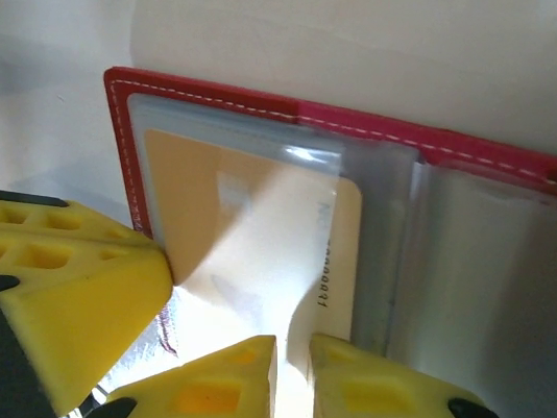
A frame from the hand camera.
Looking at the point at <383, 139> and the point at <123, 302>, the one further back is the point at <123, 302>.
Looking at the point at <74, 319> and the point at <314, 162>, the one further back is the point at <74, 319>.
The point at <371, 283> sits 76mm from the camera.
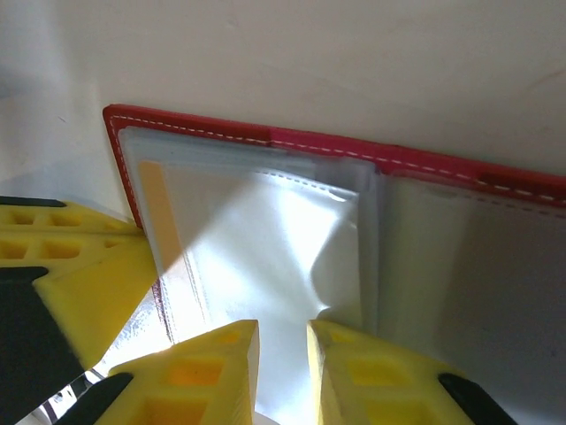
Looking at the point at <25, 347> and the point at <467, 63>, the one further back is the point at <25, 347>.
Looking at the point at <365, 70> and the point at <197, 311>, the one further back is the point at <197, 311>.
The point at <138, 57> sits 91mm from the camera.
